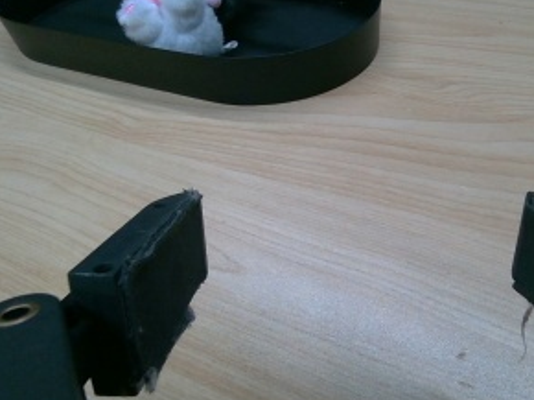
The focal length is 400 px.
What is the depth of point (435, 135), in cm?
20.7
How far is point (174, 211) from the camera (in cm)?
8.6
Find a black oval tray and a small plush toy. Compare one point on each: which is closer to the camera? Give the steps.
Black oval tray: at (304, 26), depth ≈ 29.6 cm
Small plush toy: at (166, 17), depth ≈ 22.2 cm
Comparison: 22.2 < 29.6
Answer: small plush toy
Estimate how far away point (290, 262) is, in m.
0.157
